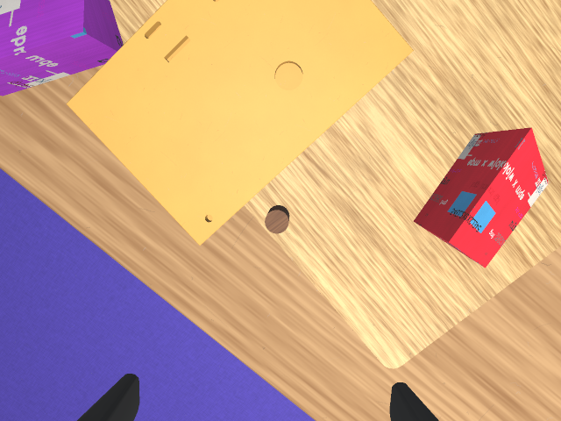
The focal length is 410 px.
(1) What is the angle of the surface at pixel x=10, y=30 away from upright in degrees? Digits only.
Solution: 55
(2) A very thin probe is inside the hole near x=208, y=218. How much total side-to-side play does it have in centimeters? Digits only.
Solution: 0.6
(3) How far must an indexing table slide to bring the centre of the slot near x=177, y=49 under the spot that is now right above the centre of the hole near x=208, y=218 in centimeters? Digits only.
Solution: 12.3
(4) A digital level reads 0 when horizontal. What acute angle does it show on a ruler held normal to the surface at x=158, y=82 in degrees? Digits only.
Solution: 90
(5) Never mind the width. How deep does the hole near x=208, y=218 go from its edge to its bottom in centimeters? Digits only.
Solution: 0.8
